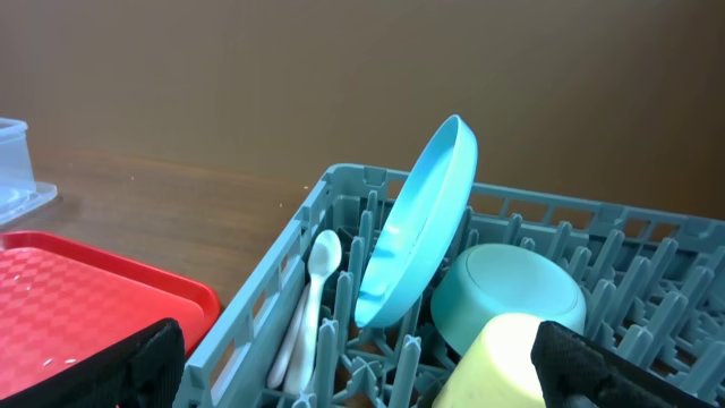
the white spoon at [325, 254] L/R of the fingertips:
Left.
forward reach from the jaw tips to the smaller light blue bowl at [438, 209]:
13.0 cm.
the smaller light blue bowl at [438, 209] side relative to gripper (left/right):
Right.
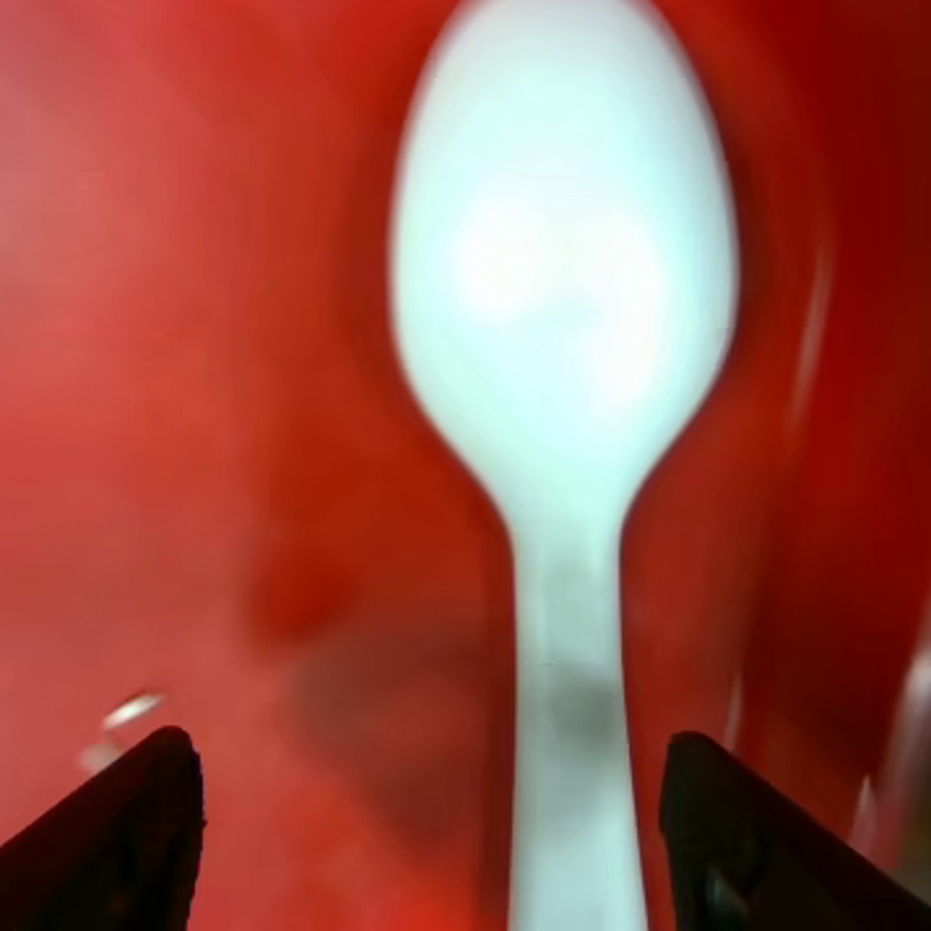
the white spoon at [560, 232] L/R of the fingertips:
Right.
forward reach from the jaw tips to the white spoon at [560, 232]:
1.4 cm.
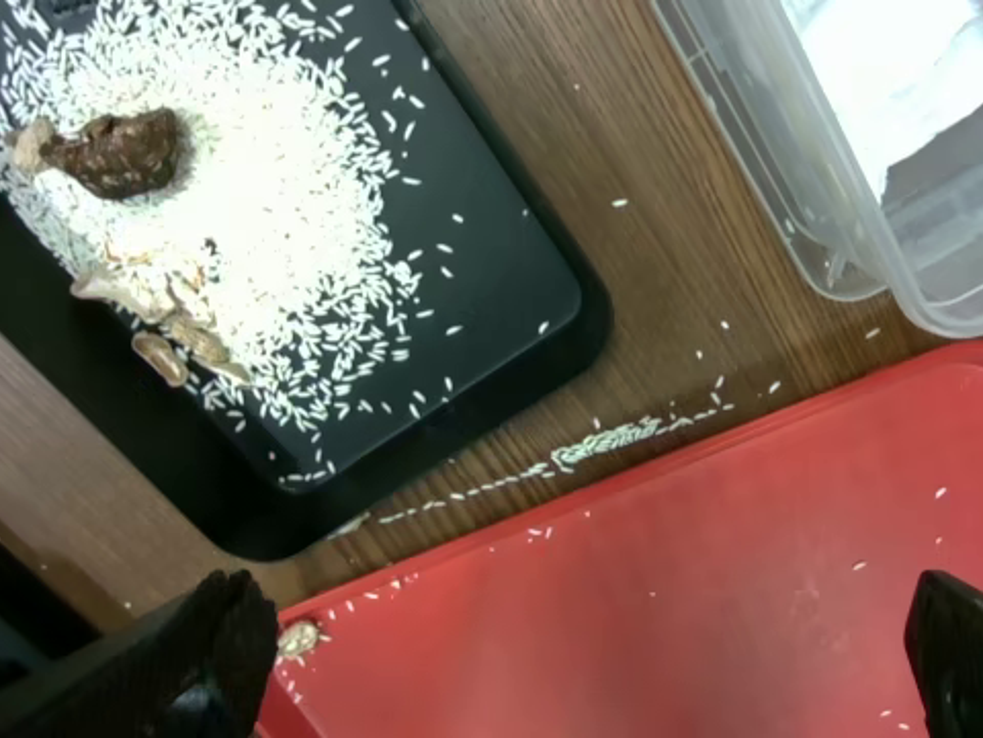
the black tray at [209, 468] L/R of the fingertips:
Left.
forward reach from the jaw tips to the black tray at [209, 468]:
16.0 cm.
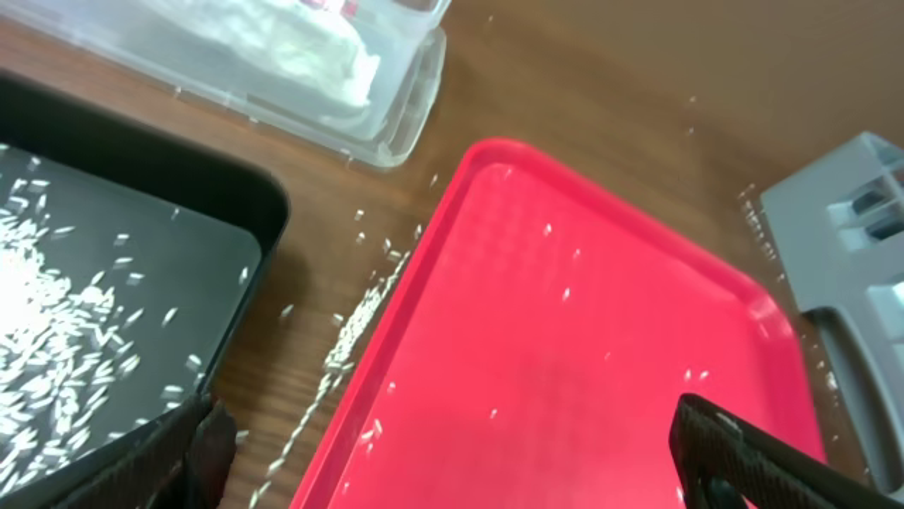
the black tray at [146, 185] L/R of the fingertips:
Left.
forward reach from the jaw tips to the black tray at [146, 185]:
14.4 cm.
